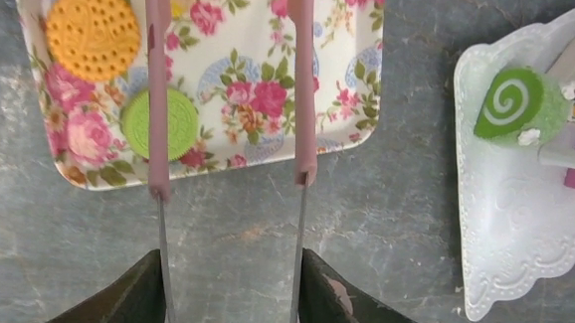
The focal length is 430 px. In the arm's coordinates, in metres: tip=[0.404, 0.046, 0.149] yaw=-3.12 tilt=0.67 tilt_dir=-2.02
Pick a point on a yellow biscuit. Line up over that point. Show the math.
Yellow biscuit: at (93, 31)
Going straight down, the gripper lands at: (158, 173)
Error right in the image ≈ -0.032 m
Error up in the image ≈ 0.083 m
Image right, in the arm's axes = (cos(yaw), sin(yaw)) = (cos(-3.12), sin(-3.12)) = (-1.000, -0.022)
Image up, in the arm's axes = (-sin(yaw), cos(yaw)) = (0.022, -1.000)
Move = error right · image right + error up · image up = -0.032 · (-1.000, -0.022) + 0.083 · (0.022, -1.000) = (0.034, -0.082) m
Target = tip + move = (0.404, 0.046) + (0.034, -0.082) = (0.438, -0.036) m
Distance to move = √(0.034² + (-0.082)²) = 0.089 m
Already lined up (within 0.02 m)? 0.089 ≥ 0.02, so no
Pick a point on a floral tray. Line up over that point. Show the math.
Floral tray: at (246, 92)
Going straight down, the gripper lands at: (158, 173)
Error right in the image ≈ 0.058 m
Error up in the image ≈ 0.049 m
Image right, in the arm's axes = (cos(yaw), sin(yaw)) = (cos(-3.12), sin(-3.12)) = (-1.000, -0.022)
Image up, in the arm's axes = (-sin(yaw), cos(yaw)) = (0.022, -1.000)
Move = error right · image right + error up · image up = 0.058 · (-1.000, -0.022) + 0.049 · (0.022, -1.000) = (-0.057, -0.050) m
Target = tip + move = (0.404, 0.046) + (-0.057, -0.050) = (0.347, -0.004) m
Distance to move = √((-0.057)² + (-0.050)²) = 0.076 m
Already lined up (within 0.02 m)? 0.076 ≥ 0.02, so no
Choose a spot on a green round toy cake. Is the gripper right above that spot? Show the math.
Green round toy cake: at (178, 122)
Going straight down, the gripper lands at: (158, 173)
Error right in the image ≈ 0.012 m
Error up in the image ≈ 0.033 m
Image right, in the arm's axes = (cos(yaw), sin(yaw)) = (cos(-3.12), sin(-3.12)) = (-1.000, -0.022)
Image up, in the arm's axes = (-sin(yaw), cos(yaw)) = (0.022, -1.000)
Move = error right · image right + error up · image up = 0.012 · (-1.000, -0.022) + 0.033 · (0.022, -1.000) = (-0.011, -0.033) m
Target = tip + move = (0.404, 0.046) + (-0.011, -0.033) = (0.393, 0.013) m
Distance to move = √((-0.011)² + (-0.033)²) = 0.035 m
Lined up (within 0.02 m)? 0.035 ≥ 0.02, so no
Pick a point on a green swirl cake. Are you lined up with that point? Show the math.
Green swirl cake: at (516, 105)
Going straight down, the gripper lands at: (158, 173)
Error right in the image ≈ 0.263 m
Error up in the image ≈ 0.035 m
Image right, in the arm's axes = (cos(yaw), sin(yaw)) = (cos(-3.12), sin(-3.12)) = (-1.000, -0.022)
Image up, in the arm's axes = (-sin(yaw), cos(yaw)) = (0.022, -1.000)
Move = error right · image right + error up · image up = 0.263 · (-1.000, -0.022) + 0.035 · (0.022, -1.000) = (-0.262, -0.041) m
Target = tip + move = (0.404, 0.046) + (-0.262, -0.041) = (0.142, 0.005) m
Distance to move = √((-0.262)² + (-0.041)²) = 0.265 m
Lined up (within 0.02 m)? 0.265 ≥ 0.02, so no
